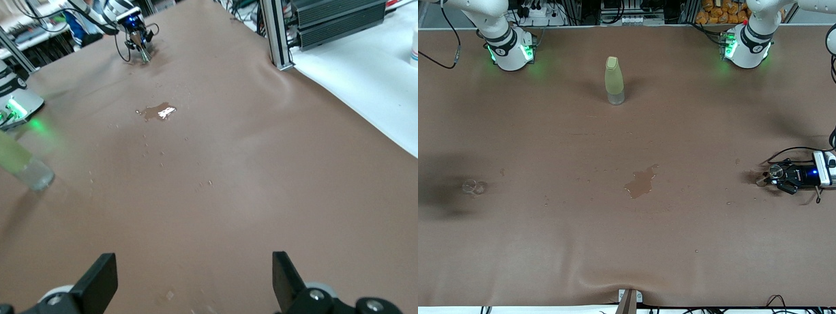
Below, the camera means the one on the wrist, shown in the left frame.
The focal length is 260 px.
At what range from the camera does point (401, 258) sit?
13.67 inches

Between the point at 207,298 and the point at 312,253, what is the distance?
17.2 cm

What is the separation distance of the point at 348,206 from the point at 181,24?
1245mm

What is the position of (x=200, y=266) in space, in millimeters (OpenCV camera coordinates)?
(-14, 182, 435)

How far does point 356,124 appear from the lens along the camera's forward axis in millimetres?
527

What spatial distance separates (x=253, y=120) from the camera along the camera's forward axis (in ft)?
2.10

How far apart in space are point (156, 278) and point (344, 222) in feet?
1.05

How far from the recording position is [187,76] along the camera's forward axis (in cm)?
92.4

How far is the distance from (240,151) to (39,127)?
895 millimetres

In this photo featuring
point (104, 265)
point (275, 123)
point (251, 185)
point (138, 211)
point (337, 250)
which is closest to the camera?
point (104, 265)

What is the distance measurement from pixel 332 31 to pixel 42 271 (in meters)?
0.96

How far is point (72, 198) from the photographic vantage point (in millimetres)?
672

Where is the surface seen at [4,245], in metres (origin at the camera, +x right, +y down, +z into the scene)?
(-0.488, 0.213, 0.632)

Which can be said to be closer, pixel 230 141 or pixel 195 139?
pixel 230 141

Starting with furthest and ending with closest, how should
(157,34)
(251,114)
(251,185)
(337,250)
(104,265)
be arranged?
(157,34) → (251,114) → (251,185) → (337,250) → (104,265)

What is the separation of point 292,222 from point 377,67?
47.7 centimetres

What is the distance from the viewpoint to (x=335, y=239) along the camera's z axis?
0.39 meters

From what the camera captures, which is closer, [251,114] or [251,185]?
[251,185]

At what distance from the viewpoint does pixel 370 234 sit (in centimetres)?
38.1

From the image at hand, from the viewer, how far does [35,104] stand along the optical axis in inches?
45.66

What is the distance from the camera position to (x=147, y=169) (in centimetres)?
65.2

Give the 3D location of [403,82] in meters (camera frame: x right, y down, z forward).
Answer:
(0.433, -0.166, 0.575)

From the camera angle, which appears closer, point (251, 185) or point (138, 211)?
point (251, 185)
